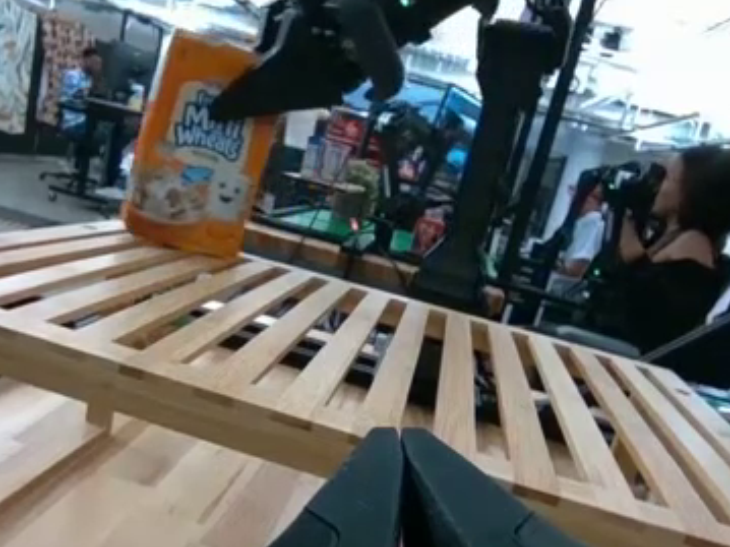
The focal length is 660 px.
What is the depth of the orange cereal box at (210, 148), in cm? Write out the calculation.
Actual size ≈ 7.3 cm
Endpoints: (143, 128), (264, 164)
Apparent size = √((264 − 143)² + (164 − 128)²) = 126 px
Distance from the camera = focal length × actual size / apparent size = 660 × 7.3 / 126 = 38.2 cm
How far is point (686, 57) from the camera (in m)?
4.290
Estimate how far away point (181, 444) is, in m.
0.532
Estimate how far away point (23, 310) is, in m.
0.245
